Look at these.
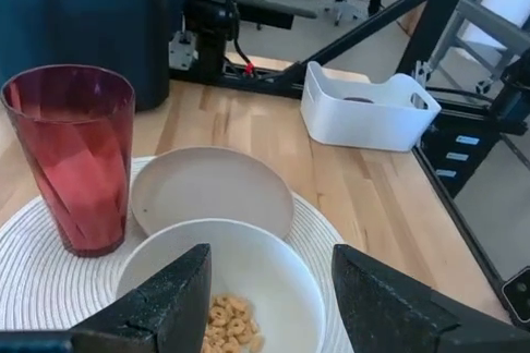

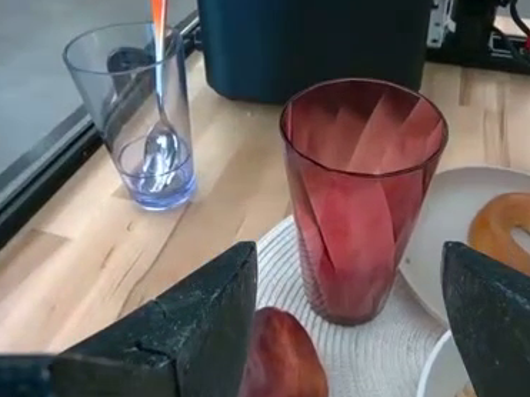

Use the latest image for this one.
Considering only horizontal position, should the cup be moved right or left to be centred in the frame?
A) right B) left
B)
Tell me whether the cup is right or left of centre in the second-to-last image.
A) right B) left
B)
